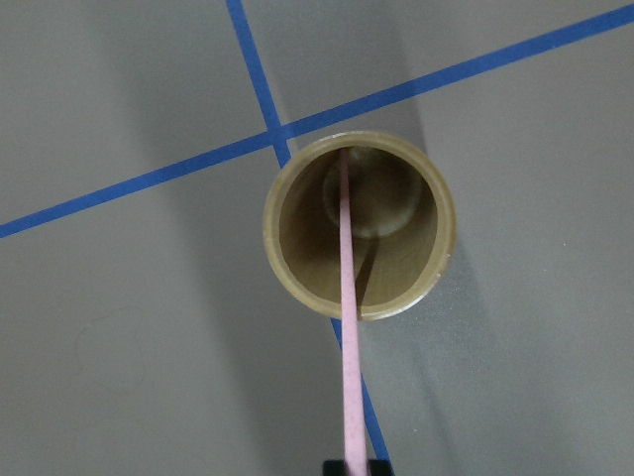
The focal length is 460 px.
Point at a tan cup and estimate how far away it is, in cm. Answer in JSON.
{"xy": [401, 203], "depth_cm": 28.5}
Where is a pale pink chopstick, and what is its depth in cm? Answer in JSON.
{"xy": [355, 455], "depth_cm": 13.2}
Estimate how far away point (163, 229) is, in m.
0.347
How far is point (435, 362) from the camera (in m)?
0.339
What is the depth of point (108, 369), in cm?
38.8
